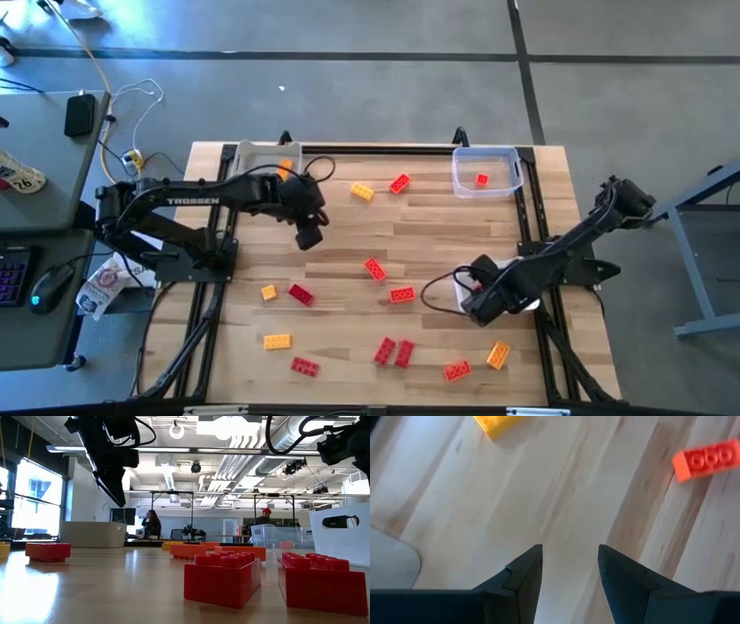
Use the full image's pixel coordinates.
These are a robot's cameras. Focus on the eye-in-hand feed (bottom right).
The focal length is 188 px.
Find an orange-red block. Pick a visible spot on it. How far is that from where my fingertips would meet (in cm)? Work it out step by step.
Where the fingertips would meet: pixel (573, 554), depth ≈ 11.0 cm
Orange-red block: pixel (706, 459), depth ≈ 20.8 cm
Ahead = object depth - fingertip depth = 20.8 - 11.0 = 9.8 cm
Right of the fingertips ≈ 15.9 cm
Down from the fingertips ≈ -9.0 cm
Straight-line distance = sqrt(ahead^2 + right^2 + down^2) = sqrt(9.8^2 + 15.9^2 + (-9.0)^2) = 20.7 cm
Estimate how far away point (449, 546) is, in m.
0.222
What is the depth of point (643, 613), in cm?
6.4
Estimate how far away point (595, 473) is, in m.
0.229
